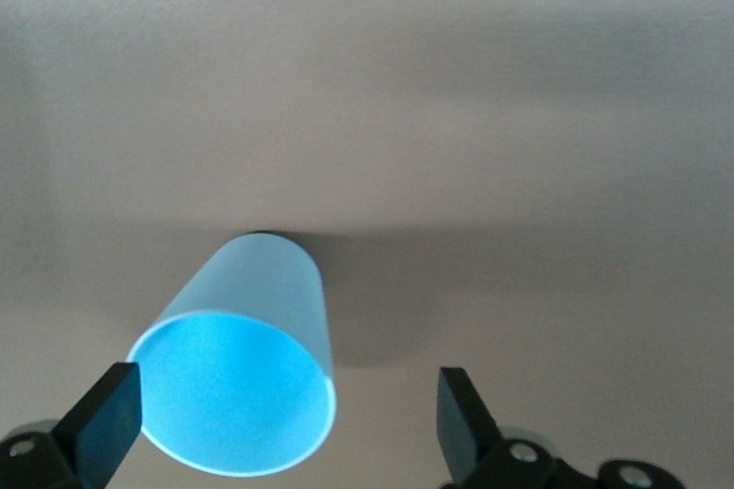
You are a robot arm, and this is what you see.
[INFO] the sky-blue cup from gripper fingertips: 8 cm
